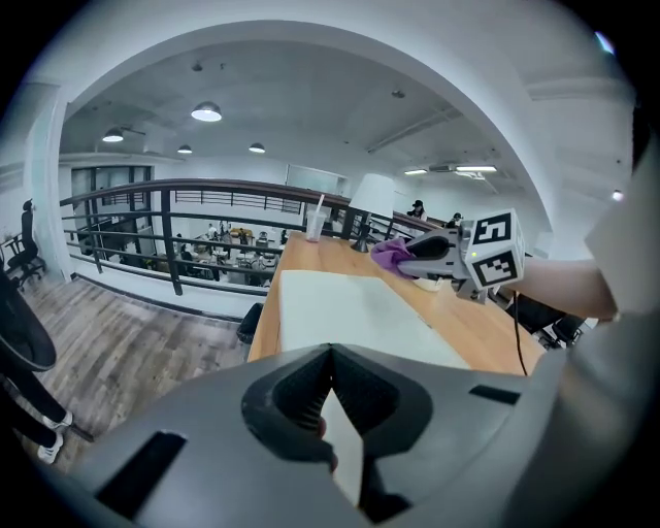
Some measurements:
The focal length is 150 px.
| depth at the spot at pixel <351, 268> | 56 cm |
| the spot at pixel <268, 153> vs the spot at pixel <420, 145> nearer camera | the spot at pixel <420, 145> |
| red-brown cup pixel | no red-brown cup visible |
